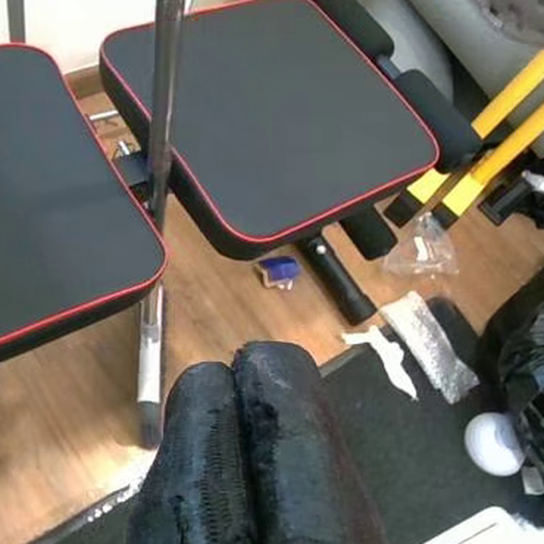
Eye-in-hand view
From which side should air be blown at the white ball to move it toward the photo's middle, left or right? right
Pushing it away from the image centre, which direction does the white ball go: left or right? right
